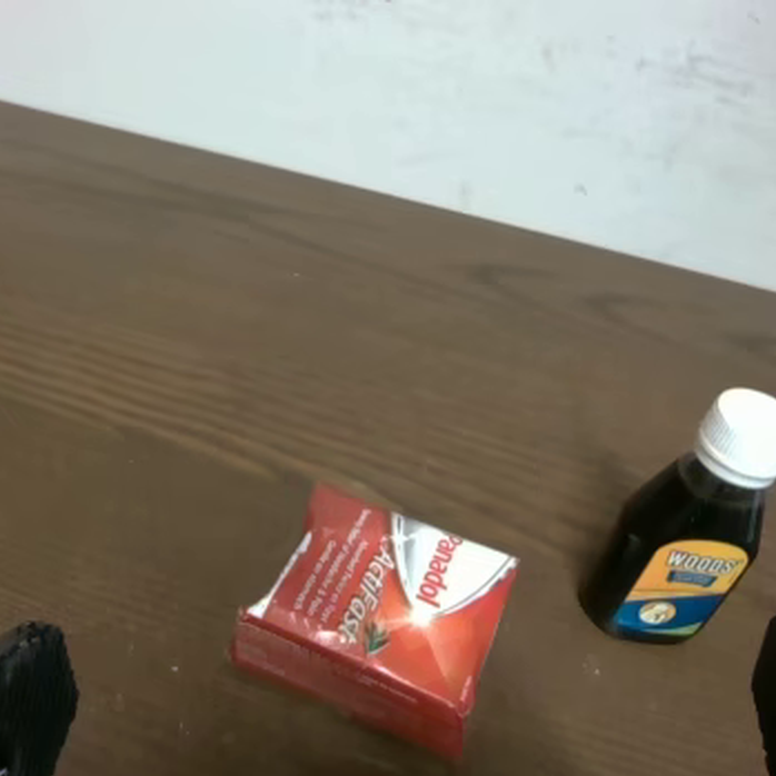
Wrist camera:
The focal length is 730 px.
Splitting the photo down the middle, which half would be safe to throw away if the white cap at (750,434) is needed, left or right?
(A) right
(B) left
(B)
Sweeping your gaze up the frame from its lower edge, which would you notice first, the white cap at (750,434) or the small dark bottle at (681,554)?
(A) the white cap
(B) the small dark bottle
(B)
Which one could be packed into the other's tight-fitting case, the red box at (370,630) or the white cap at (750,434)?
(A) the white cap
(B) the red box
(A)
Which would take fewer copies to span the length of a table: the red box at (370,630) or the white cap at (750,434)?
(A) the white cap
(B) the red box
(B)
